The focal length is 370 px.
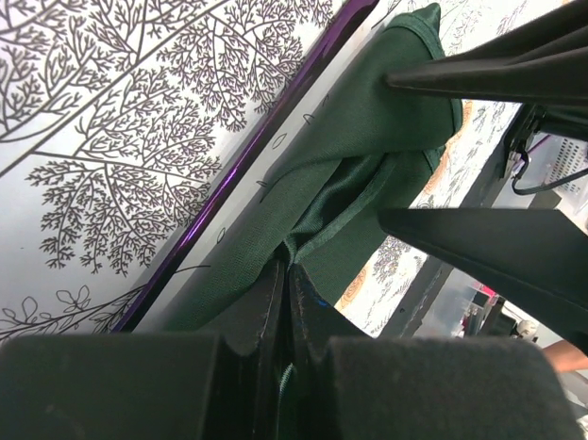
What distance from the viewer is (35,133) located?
0.073m

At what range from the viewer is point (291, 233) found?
5.45 inches

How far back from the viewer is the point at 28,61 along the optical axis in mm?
68

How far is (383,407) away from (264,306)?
2.67 inches

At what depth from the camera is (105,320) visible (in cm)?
10.2

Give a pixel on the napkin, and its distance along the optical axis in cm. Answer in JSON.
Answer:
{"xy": [372, 119], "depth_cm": 13.8}

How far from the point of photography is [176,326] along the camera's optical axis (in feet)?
0.385

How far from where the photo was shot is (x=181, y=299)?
119 millimetres

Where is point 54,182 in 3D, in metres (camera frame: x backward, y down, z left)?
(-0.079, -0.008, 0.052)

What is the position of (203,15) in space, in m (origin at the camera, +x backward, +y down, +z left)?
(-0.090, -0.050, 0.022)

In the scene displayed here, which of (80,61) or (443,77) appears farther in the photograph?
(443,77)

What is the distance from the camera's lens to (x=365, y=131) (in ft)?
0.450

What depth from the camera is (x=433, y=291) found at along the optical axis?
16.64 inches

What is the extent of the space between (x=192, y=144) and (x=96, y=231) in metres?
0.033

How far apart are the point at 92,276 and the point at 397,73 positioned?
11.5cm

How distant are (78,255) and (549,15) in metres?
0.160

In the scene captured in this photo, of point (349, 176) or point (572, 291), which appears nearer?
point (572, 291)

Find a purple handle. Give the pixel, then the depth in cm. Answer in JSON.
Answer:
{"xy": [249, 156], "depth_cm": 11.9}

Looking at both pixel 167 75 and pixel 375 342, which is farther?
pixel 167 75
